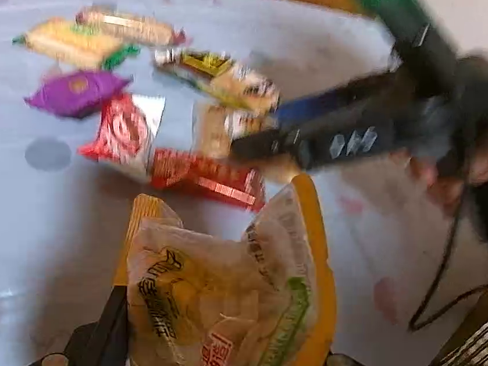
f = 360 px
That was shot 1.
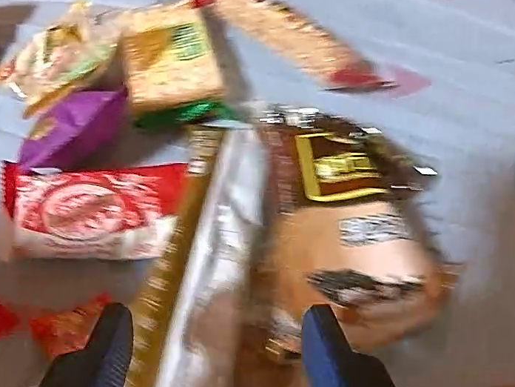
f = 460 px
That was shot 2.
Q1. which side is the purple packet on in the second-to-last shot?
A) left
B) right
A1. A

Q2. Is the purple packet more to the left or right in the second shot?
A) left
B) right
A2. A

